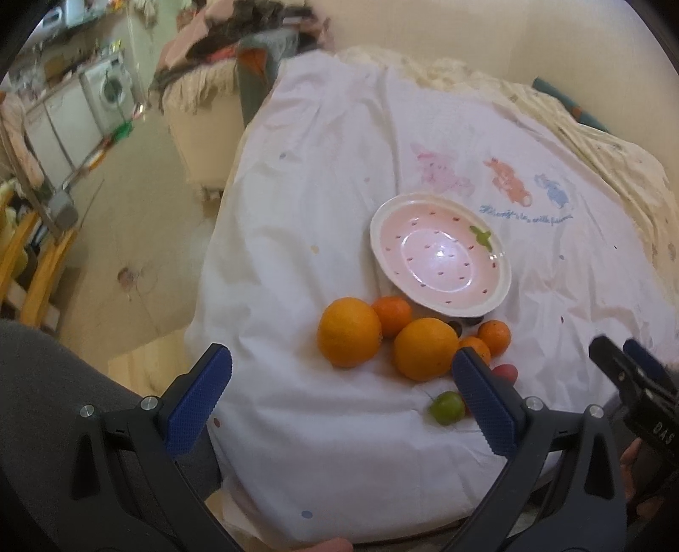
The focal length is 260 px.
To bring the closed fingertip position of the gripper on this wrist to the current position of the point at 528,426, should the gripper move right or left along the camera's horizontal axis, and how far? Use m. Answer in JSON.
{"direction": "right", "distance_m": 0.055}

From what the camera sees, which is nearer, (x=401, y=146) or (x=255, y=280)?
(x=255, y=280)

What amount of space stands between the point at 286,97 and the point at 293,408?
0.530m

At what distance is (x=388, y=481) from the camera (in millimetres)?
169

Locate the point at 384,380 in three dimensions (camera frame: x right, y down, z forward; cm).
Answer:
(4.0, 10.0, 22.5)

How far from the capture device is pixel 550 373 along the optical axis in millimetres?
220

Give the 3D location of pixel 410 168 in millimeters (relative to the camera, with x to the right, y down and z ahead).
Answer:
(120, -182, 420)

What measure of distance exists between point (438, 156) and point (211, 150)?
0.760 meters

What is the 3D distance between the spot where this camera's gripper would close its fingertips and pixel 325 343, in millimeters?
84

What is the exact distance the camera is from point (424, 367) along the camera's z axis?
215 mm

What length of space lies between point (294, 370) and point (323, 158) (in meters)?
0.315

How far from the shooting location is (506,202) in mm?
404

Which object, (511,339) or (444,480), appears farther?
(511,339)

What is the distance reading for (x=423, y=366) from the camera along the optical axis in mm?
214

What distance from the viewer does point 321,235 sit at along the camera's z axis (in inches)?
11.88

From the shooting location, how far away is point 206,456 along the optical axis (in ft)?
0.546

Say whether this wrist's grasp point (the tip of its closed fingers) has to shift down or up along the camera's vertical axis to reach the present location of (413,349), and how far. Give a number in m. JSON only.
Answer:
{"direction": "down", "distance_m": 0.032}

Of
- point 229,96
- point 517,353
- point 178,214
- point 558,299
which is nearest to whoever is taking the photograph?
point 517,353

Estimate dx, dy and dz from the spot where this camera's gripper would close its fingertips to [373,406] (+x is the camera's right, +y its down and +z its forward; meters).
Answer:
(0.029, 0.083, 0.077)

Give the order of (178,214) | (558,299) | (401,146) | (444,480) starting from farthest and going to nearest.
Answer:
(178,214) → (401,146) → (558,299) → (444,480)

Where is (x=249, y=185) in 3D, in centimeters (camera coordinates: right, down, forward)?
(-13.2, -12.5, 34.7)

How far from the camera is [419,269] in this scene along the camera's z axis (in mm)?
315

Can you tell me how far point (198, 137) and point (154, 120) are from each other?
1629 mm

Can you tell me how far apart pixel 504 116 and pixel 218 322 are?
3.410 ft

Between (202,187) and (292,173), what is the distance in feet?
2.656

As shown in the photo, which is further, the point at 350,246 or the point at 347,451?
the point at 350,246

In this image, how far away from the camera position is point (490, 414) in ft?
0.222
